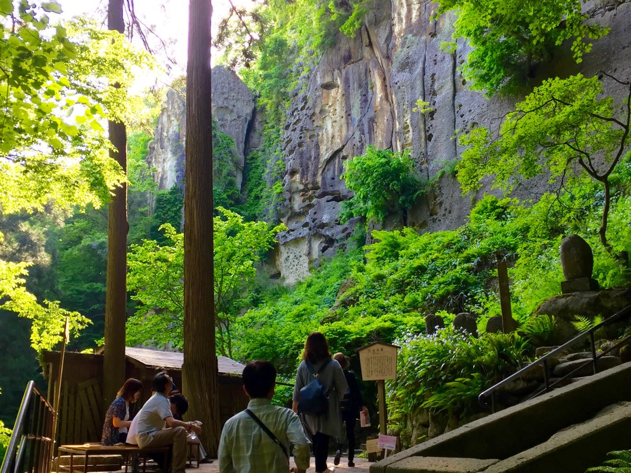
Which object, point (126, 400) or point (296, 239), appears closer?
point (126, 400)

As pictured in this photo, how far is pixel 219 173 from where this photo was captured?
32.4 m

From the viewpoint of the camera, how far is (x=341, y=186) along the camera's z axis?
27812 millimetres

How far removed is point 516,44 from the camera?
17887mm

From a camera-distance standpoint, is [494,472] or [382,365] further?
[382,365]

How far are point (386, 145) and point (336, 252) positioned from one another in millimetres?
5315

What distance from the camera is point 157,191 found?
114ft

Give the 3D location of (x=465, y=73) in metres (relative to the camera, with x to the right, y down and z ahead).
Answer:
(5.17, -5.59, 20.15)

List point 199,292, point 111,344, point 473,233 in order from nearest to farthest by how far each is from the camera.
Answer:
point 199,292 → point 111,344 → point 473,233

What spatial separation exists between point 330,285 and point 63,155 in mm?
16306

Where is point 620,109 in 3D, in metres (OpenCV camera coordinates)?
(7.92, -3.31, 15.21)

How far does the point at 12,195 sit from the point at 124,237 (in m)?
2.58

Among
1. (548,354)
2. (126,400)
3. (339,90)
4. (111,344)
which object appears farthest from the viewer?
(339,90)

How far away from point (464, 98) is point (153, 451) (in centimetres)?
1825

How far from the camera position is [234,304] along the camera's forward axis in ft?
69.2

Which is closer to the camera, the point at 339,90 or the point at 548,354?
the point at 548,354

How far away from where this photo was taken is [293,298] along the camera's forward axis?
25.8 meters

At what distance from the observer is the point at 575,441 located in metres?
4.14

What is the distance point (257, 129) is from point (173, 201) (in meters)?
6.48

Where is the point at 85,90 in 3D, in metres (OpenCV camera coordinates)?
(-3.54, -2.25, 9.04)

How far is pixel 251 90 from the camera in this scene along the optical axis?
3500cm

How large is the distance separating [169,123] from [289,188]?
10498mm

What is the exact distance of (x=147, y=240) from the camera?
1869 centimetres
